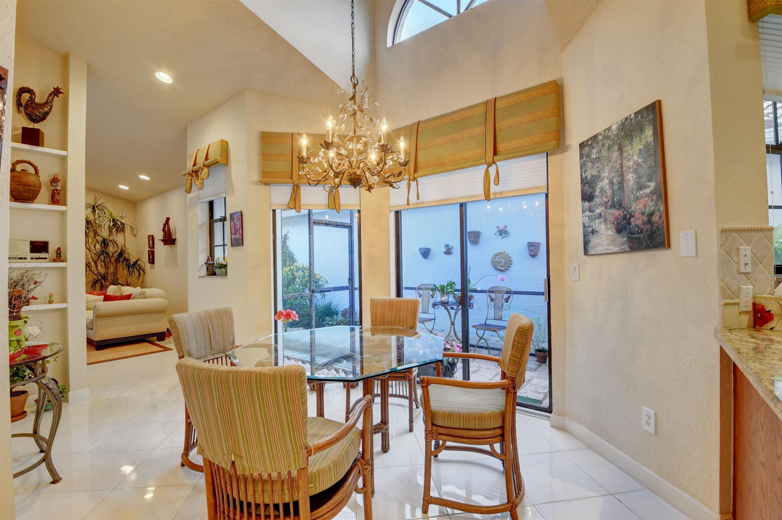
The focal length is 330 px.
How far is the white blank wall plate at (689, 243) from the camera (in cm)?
147.0
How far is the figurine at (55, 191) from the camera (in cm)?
295.0
